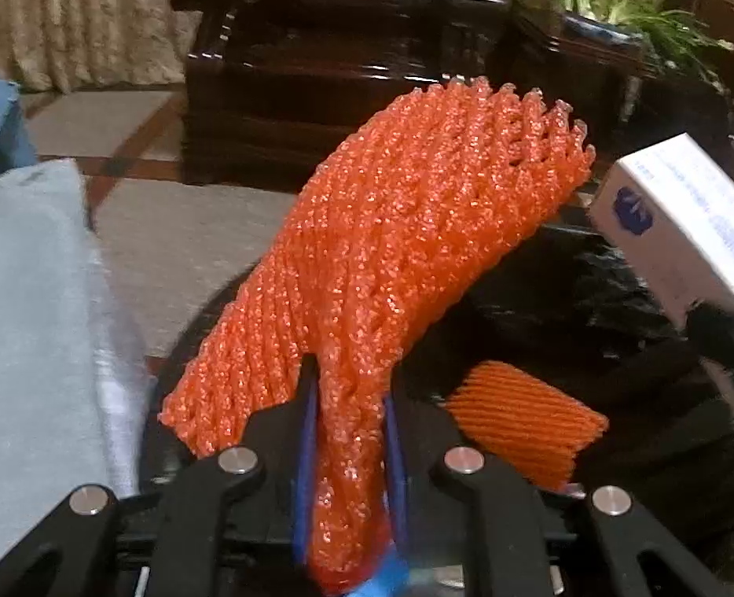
delta depth point (618, 53) vs point (75, 191) (inches)?
Answer:
Approx. 30.6 inches
Tell me how much more distant point (674, 68) is than point (383, 156). Answer in inches.
Answer:
Approx. 40.9 inches
Give the depth of point (368, 173) relative to the camera. Answer in inches.
Answer:
Approx. 4.6 inches
